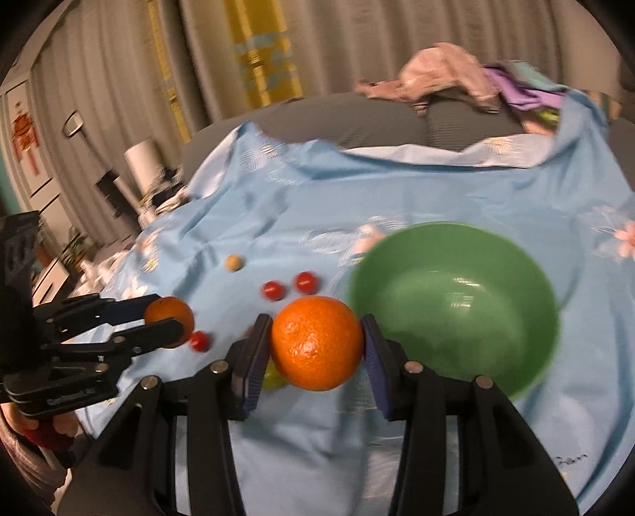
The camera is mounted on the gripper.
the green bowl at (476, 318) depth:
23 cm
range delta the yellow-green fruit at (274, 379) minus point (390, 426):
4 cm
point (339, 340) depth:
9 cm
